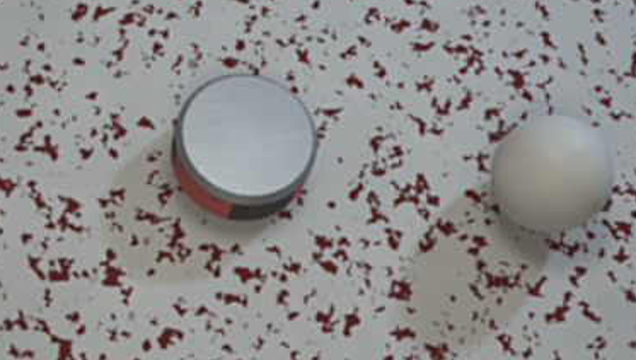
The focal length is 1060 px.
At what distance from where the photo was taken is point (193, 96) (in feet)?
2.050

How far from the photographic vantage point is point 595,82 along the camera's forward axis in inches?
28.81

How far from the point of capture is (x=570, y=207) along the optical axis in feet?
2.051

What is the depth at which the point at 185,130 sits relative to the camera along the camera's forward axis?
61.3 centimetres

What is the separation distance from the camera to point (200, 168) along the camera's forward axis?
23.85 inches

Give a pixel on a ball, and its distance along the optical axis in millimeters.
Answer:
(551, 174), 620 millimeters

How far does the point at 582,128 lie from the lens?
2.081ft

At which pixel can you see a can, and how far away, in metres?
(242,147), 0.617 metres

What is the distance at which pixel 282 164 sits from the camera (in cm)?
61.8

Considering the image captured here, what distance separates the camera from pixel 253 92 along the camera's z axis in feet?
2.075
